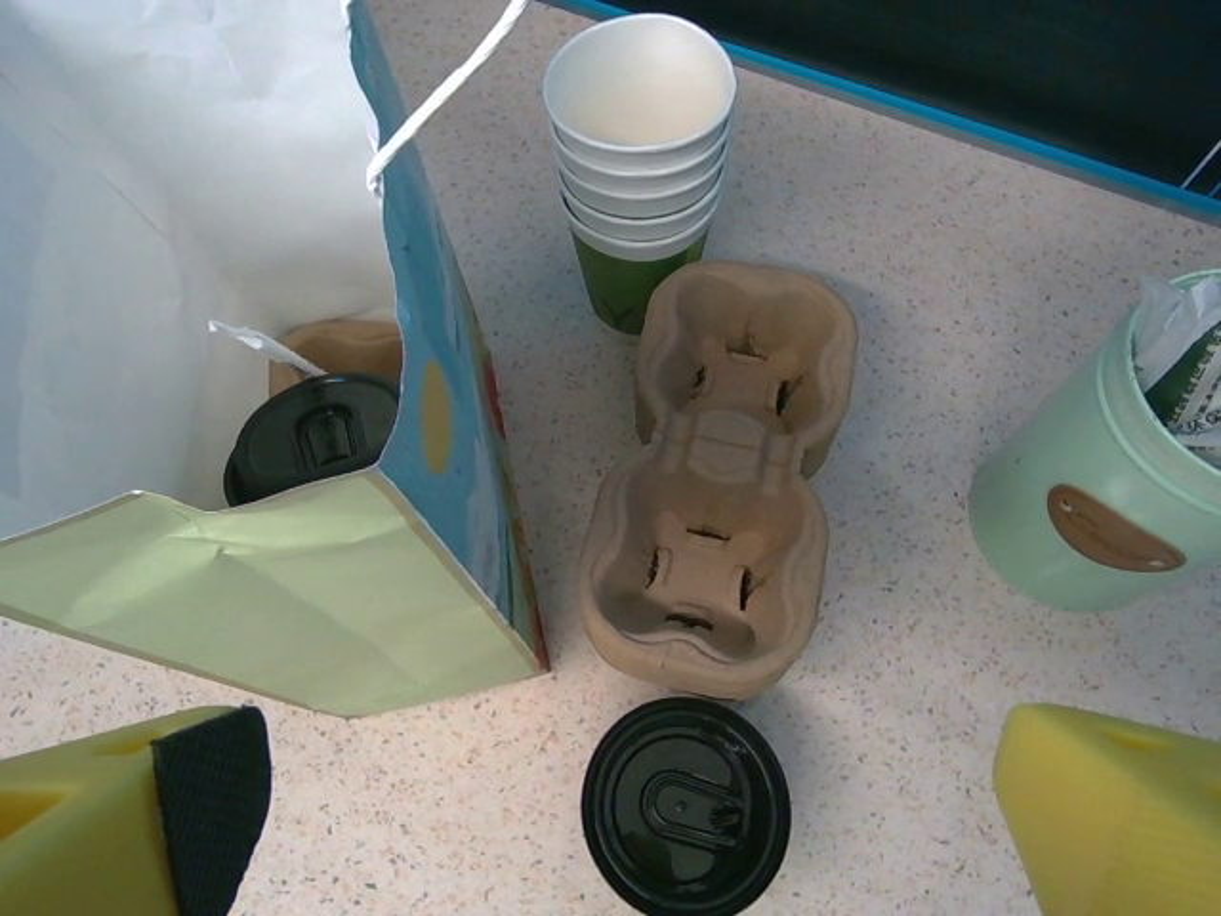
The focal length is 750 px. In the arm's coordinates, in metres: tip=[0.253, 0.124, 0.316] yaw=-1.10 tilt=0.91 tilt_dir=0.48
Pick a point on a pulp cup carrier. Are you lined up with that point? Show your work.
Pulp cup carrier: pixel (722, 478)
Where the gripper would land if it went straight down: (637, 805)
Error right in the picture: about 0.043 m
Error up in the picture: about 0.137 m
Picture right, in the arm's axes = (cos(yaw), sin(yaw)) = (cos(-1.10), sin(-1.10)) = (0.454, -0.891)
Picture up, in the arm's axes = (-sin(yaw), cos(yaw)) = (0.891, 0.454)
Move = error right * picture right + error up * picture up = 0.043 * (0.454, -0.891) + 0.137 * (0.891, 0.454) = (0.142, 0.024) m
Goal = tip + move = (0.253, 0.124) + (0.142, 0.024) = (0.395, 0.148) m
Distance to move = sqrt(0.142^2 + 0.024^2) = 0.144 m
Lined up (within 0.02 m)? 0.144 >= 0.02, so no
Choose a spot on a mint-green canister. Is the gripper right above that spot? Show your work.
Mint-green canister: pixel (1088, 478)
Where the gripper would land if it went straight down: (637, 805)
Error right in the picture: about 0.198 m
Error up in the picture: about 0.124 m
Picture right, in the arm's axes = (cos(yaw), sin(yaw)) = (cos(-1.10), sin(-1.10)) = (0.454, -0.891)
Picture up, in the arm's axes = (-sin(yaw), cos(yaw)) = (0.891, 0.454)
Move = error right * picture right + error up * picture up = 0.198 * (0.454, -0.891) + 0.124 * (0.891, 0.454) = (0.200, -0.120) m
Goal = tip + move = (0.253, 0.124) + (0.200, -0.120) = (0.453, 0.004) m
Distance to move = sqrt(0.200^2 + (-0.120)^2) = 0.233 m
Lined up (within 0.02 m)? 0.233 >= 0.02, so no
